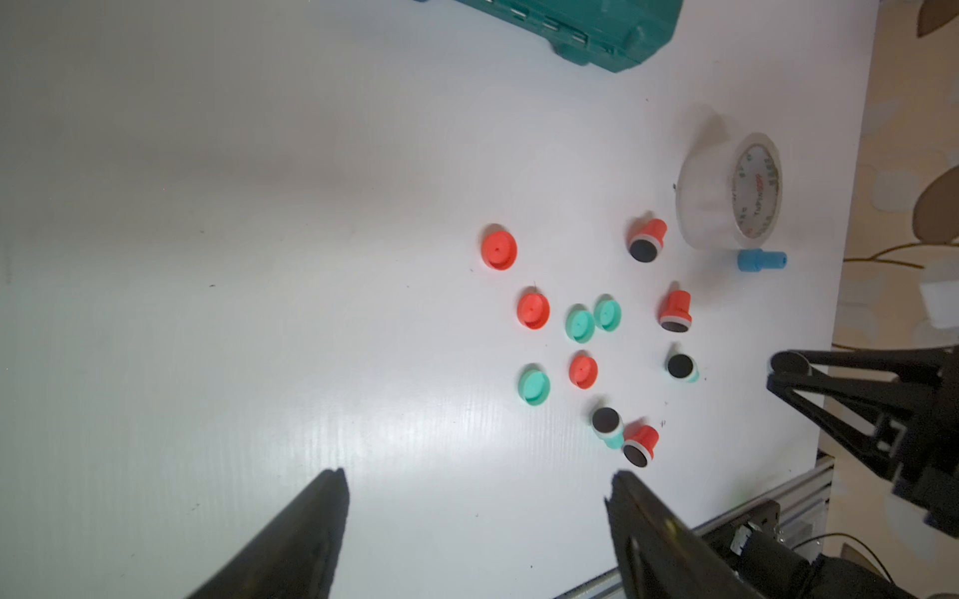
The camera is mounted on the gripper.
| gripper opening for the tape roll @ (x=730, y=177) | 103 mm |
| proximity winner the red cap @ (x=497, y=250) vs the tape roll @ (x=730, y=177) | The red cap |
